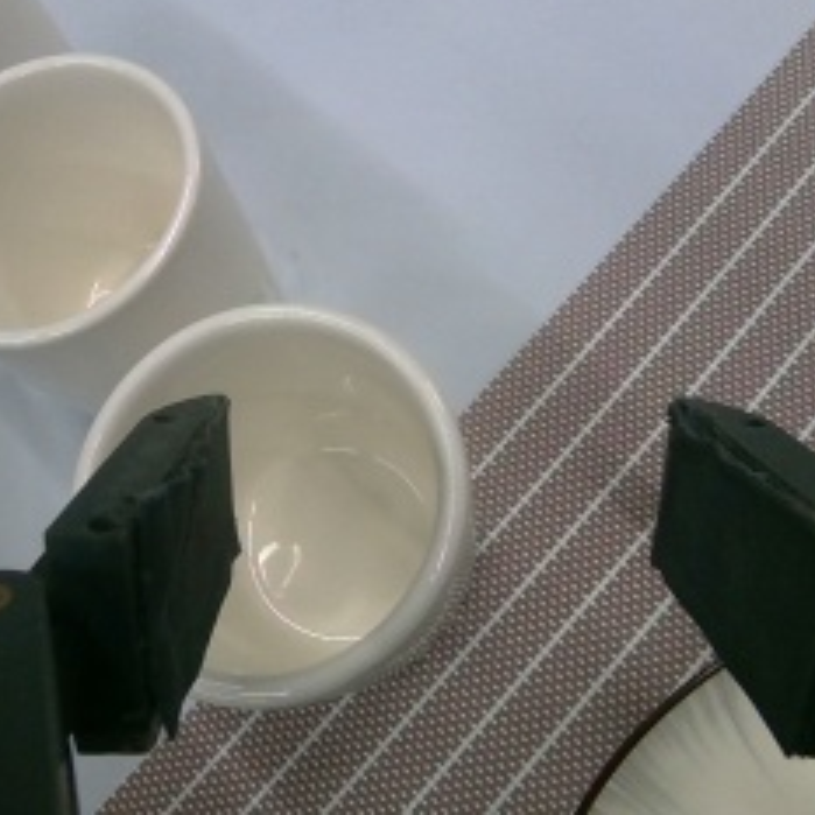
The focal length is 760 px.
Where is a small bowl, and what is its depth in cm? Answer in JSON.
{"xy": [348, 449], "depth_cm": 18.4}
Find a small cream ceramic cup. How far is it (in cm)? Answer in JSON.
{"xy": [71, 239], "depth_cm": 18.6}
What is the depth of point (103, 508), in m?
0.072
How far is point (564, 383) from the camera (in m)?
0.188
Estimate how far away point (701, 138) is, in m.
0.203
